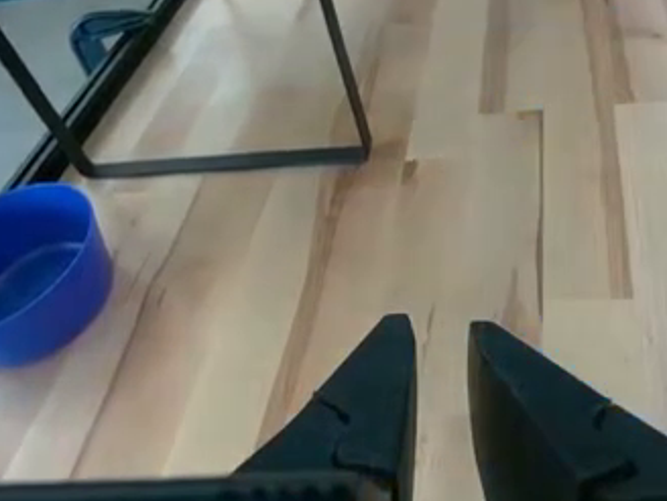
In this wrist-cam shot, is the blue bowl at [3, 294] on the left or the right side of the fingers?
Pretty sure it's left.

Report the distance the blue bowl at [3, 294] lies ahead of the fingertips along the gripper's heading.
Looks like 28.2 cm.

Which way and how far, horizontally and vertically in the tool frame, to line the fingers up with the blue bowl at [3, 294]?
It's 25.5 cm left and 12.4 cm down in the gripper's frame.

